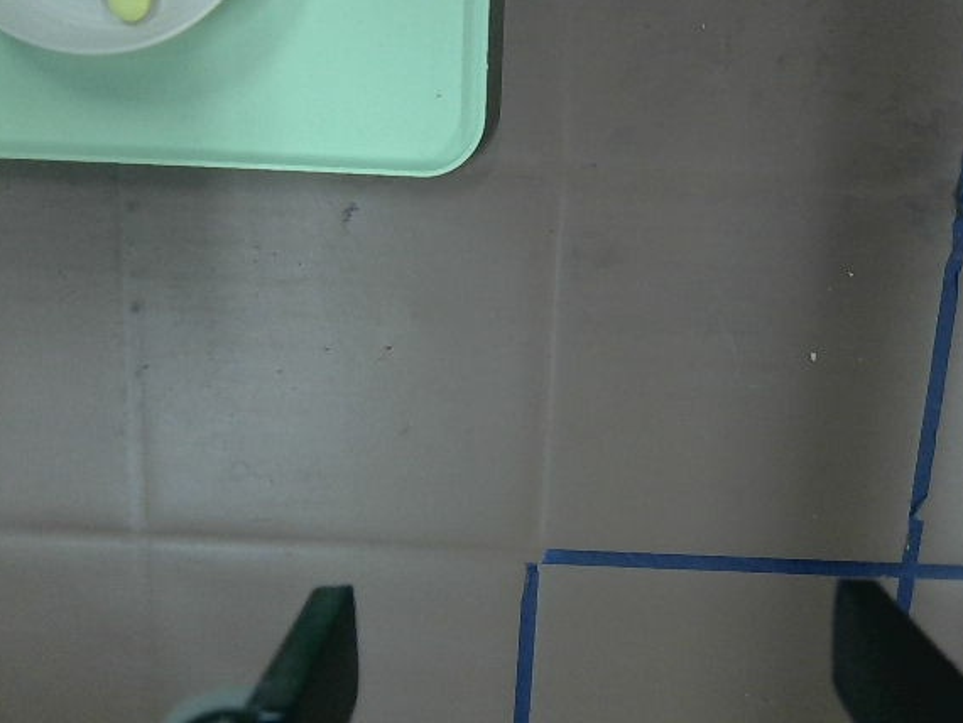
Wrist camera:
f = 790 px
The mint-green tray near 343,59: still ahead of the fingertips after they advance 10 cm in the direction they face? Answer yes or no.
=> Yes
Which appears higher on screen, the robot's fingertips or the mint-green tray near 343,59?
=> In the shot, the mint-green tray near 343,59 appears higher than the robot's fingertips.
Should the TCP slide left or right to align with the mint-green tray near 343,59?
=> Confirmed: left.
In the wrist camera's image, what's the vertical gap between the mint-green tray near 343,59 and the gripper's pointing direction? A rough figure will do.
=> A correction of 17 cm up.
